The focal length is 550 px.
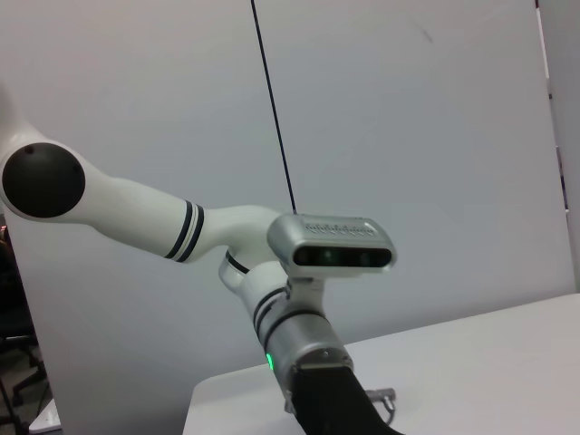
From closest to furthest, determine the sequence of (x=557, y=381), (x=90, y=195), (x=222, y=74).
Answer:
(x=90, y=195), (x=557, y=381), (x=222, y=74)

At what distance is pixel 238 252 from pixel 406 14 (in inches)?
18.94

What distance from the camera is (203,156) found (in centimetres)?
80.6

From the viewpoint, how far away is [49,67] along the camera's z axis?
770 millimetres

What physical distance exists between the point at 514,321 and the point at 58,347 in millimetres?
666

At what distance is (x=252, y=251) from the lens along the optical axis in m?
0.546

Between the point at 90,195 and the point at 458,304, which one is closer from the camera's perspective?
the point at 90,195

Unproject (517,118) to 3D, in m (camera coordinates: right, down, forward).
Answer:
(0.342, -0.155, 0.853)

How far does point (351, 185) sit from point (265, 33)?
0.835 ft

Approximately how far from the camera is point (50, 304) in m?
0.803

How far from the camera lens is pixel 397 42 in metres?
0.818

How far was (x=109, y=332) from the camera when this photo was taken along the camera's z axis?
81.5cm

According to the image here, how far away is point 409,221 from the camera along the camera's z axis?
0.853 m

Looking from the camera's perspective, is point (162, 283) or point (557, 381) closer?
point (557, 381)

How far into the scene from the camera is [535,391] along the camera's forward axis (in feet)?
1.963

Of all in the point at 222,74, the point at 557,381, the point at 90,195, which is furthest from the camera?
the point at 222,74

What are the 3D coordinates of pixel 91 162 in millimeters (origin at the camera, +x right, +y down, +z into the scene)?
(-292, -80, 790)

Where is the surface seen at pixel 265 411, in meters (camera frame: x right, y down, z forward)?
(-0.038, 0.235, 0.671)

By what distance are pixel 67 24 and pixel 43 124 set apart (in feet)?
0.468

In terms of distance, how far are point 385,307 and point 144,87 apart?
1.605 feet

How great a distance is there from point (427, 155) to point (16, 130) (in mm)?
581

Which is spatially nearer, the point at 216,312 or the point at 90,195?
the point at 90,195

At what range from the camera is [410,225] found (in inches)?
33.61
